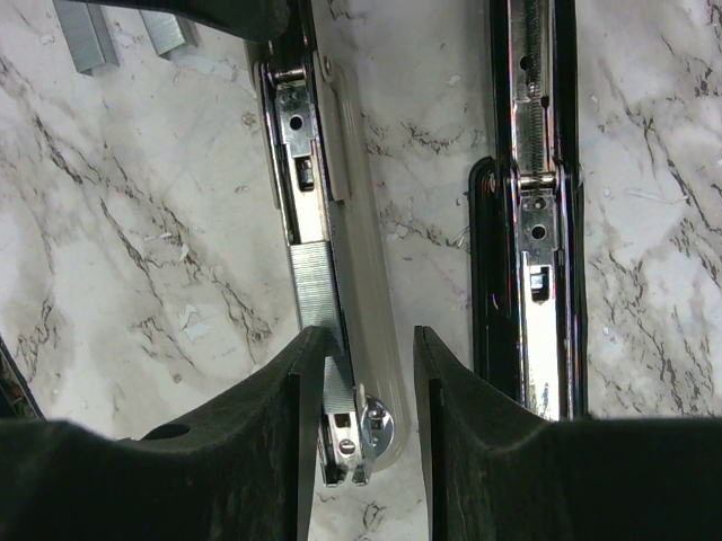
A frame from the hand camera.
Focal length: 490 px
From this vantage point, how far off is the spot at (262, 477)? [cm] 7.2
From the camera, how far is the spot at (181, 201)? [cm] 19.3
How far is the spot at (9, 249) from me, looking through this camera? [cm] 21.3
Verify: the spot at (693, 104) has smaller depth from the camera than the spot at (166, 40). Yes.
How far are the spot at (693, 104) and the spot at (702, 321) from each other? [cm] 7.4
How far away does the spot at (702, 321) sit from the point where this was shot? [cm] 16.3
